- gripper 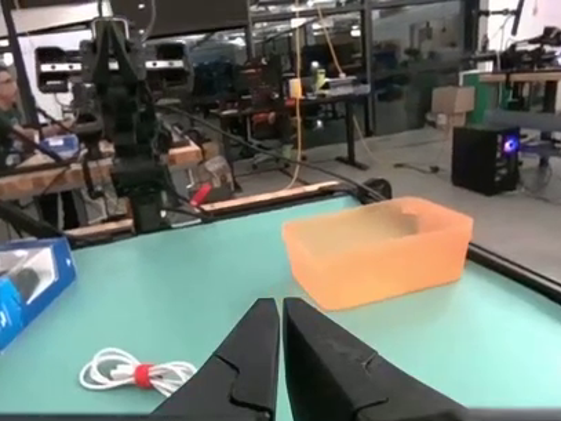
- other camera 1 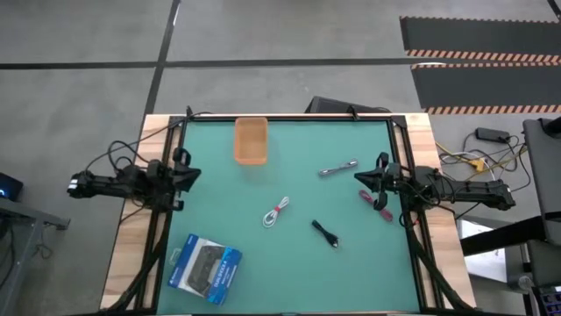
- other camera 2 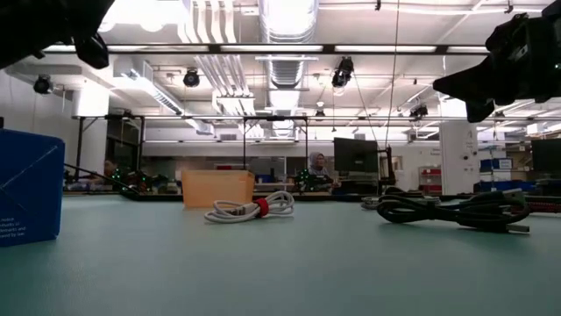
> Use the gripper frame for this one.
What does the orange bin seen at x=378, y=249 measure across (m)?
approximately 0.195 m
